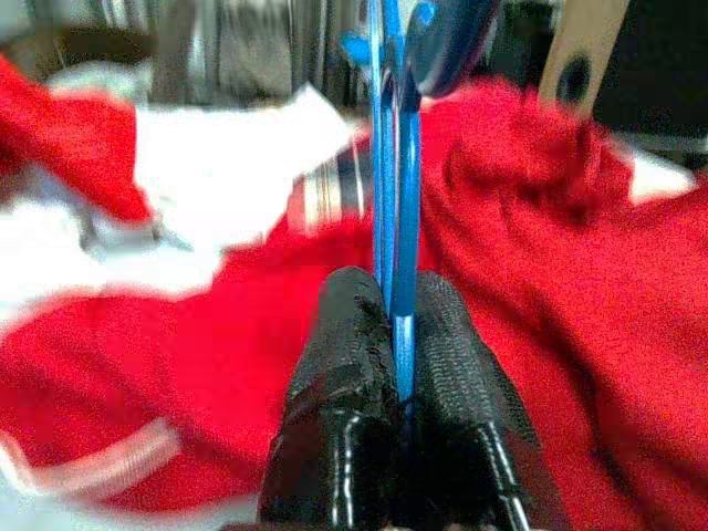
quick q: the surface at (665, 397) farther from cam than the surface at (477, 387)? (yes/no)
Yes.
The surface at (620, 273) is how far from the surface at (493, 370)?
12.0 centimeters.
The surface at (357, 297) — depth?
7.6 centimeters.
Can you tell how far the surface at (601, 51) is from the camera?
85.3 centimeters.
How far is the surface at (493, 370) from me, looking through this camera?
6.6 centimeters.
